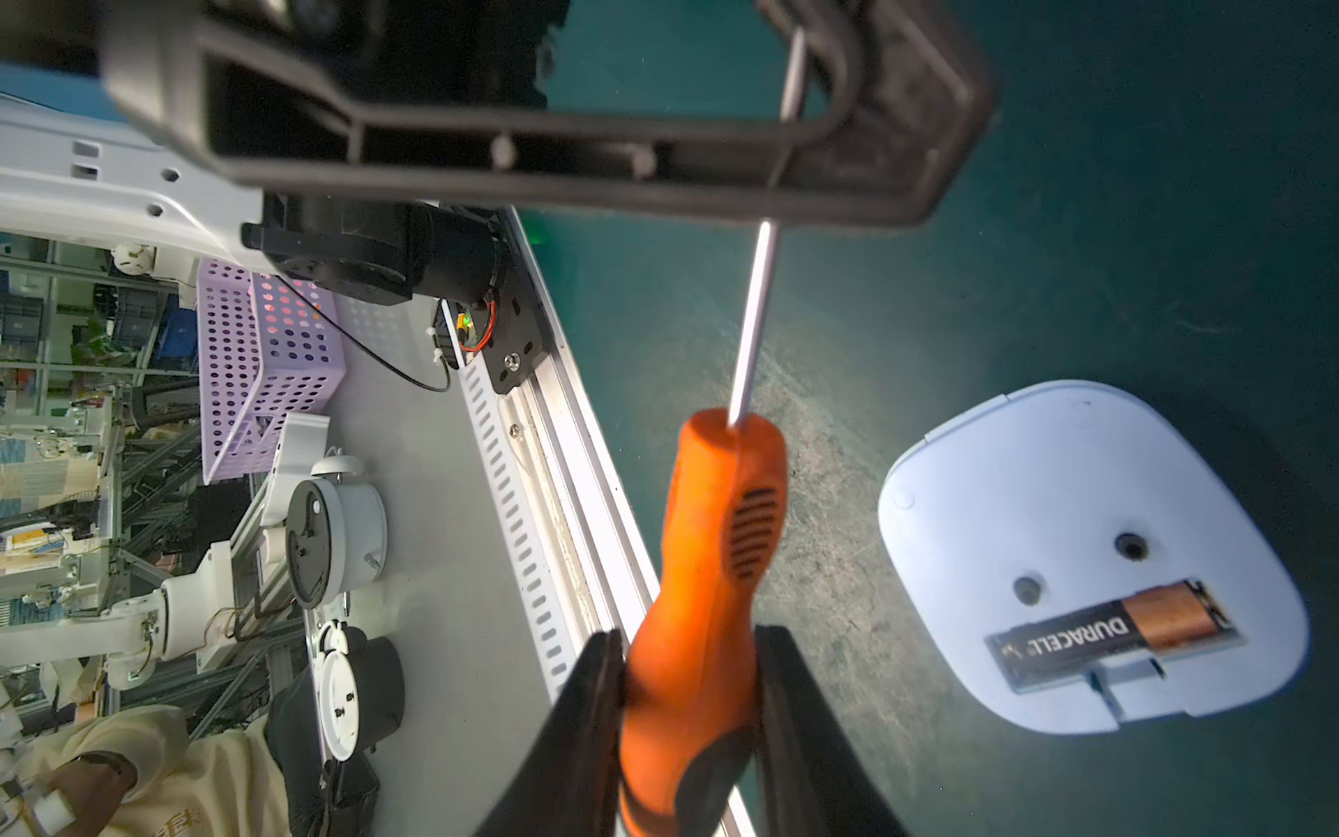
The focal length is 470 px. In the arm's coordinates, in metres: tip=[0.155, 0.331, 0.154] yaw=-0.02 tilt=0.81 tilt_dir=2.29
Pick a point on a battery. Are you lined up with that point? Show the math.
Battery: pixel (1116, 635)
Where the gripper would land if lowered straight down: (694, 665)
Gap right in the picture ≈ 0.076 m
Gap up in the picture ≈ -0.010 m, after correcting for the viewing angle (in raw pixels, the point is above the landing spot)
Picture right, in the arm's axes = (cos(yaw), sin(yaw)) = (cos(-0.02), sin(-0.02)) = (1.000, -0.020)
Picture up, in the arm's axes = (-sin(yaw), cos(yaw)) = (0.020, 1.000)
Move = gap right * picture right + gap up * picture up = 0.076 * (1.000, -0.020) + (-0.010) * (0.020, 1.000) = (0.076, -0.012) m
Target = tip + move = (0.155, 0.331) + (0.076, -0.012) = (0.231, 0.319) m
Distance to move = sqrt(0.076^2 + (-0.012)^2) = 0.077 m
Lined up (within 0.02 m)? 0.077 >= 0.02, so no
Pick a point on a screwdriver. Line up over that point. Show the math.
Screwdriver: pixel (725, 522)
Where the gripper would land if lowered straight down: (694, 665)
Gap right in the picture ≈ 0.017 m
Gap up in the picture ≈ 0.029 m
Picture right, in the arm's axes = (cos(yaw), sin(yaw)) = (cos(-0.02), sin(-0.02)) = (1.000, -0.020)
Picture up, in the arm's axes = (-sin(yaw), cos(yaw)) = (0.020, 1.000)
Move = gap right * picture right + gap up * picture up = 0.017 * (1.000, -0.020) + 0.029 * (0.020, 1.000) = (0.018, 0.029) m
Target = tip + move = (0.155, 0.331) + (0.018, 0.029) = (0.173, 0.360) m
Distance to move = sqrt(0.018^2 + 0.029^2) = 0.034 m
Lined up before the move (within 0.02 m)? 0.034 >= 0.02, so no
